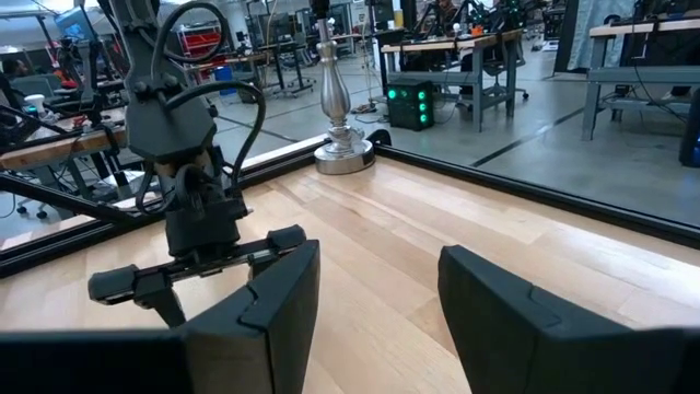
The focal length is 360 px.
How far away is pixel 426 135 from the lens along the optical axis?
3582 millimetres

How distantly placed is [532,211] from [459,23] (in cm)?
351.4

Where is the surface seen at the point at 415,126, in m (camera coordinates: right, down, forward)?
(0.706, -0.716, 3.757)

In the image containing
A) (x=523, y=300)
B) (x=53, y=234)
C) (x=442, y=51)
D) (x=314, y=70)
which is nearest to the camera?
(x=523, y=300)

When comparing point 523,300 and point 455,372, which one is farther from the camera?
point 455,372

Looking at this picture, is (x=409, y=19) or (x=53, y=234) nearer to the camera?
(x=53, y=234)

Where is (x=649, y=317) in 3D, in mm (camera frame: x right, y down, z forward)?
(265, 109, 310)

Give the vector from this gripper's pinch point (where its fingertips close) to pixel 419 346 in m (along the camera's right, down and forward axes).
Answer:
(0.054, 0.119, 0.212)

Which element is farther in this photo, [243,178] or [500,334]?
[243,178]

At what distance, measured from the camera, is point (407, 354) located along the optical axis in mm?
316

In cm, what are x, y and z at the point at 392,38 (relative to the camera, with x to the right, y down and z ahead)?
(48.8, -172.4, 393.6)

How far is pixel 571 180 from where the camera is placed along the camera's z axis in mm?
2315

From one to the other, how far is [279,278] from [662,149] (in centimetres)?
331.4

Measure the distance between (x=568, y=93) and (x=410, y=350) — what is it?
4764 millimetres

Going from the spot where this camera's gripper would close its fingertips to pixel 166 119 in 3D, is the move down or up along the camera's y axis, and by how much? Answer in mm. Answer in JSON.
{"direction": "up", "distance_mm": 76}

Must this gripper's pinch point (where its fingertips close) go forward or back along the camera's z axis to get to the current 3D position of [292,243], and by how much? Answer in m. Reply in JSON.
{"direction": "forward", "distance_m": 0.229}

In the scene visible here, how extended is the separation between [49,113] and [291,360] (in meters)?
2.802

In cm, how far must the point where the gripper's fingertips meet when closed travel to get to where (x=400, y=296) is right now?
29.3

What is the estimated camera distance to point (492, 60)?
135.52 inches

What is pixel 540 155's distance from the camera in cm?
272.2

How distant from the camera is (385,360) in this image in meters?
0.313

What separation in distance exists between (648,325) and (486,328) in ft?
1.095

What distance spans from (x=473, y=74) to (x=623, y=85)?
46.01 inches

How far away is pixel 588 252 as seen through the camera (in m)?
0.399

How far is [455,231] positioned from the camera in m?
0.479

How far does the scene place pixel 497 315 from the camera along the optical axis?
71mm

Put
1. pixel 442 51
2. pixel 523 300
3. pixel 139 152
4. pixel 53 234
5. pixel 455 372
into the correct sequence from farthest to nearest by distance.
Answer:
pixel 442 51 → pixel 53 234 → pixel 455 372 → pixel 139 152 → pixel 523 300
